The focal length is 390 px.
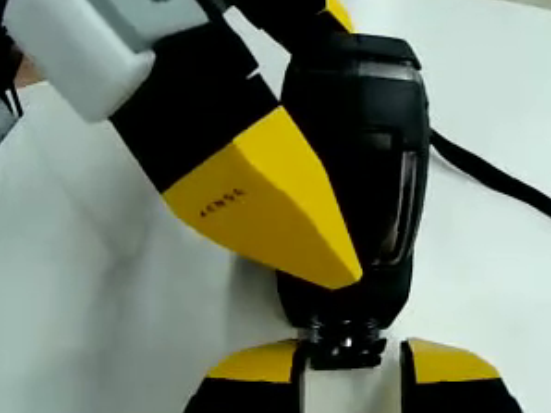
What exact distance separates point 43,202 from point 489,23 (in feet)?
1.453

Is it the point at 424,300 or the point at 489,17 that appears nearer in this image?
the point at 424,300

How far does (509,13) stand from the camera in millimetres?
375

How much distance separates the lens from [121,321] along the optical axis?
5.85 inches

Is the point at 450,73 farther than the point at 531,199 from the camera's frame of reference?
Yes

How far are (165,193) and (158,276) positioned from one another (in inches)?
3.65

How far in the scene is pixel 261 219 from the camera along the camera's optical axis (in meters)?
0.083

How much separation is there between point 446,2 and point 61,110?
16.57 inches

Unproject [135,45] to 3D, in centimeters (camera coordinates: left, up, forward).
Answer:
(2.5, 2.6, 5.9)

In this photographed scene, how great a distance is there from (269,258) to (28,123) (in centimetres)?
25.2

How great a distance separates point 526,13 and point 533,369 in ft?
1.519

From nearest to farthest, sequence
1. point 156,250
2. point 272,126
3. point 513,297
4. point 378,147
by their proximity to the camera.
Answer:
point 272,126 < point 378,147 < point 513,297 < point 156,250

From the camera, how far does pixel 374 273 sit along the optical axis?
4.48 inches

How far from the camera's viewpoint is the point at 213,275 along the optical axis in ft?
0.534

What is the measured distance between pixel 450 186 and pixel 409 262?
0.305 feet

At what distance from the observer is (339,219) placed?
0.092 meters

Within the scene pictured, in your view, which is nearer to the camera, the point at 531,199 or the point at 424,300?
the point at 424,300

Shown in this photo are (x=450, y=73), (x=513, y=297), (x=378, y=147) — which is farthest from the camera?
(x=450, y=73)

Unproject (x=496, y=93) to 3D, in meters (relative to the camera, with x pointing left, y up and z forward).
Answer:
(-0.162, 0.082, 0.247)

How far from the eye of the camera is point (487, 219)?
0.171 metres

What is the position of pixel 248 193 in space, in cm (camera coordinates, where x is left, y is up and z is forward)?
(0.5, 0.3, 7.8)

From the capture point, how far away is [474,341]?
0.433 feet

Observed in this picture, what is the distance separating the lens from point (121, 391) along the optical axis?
12.9 centimetres
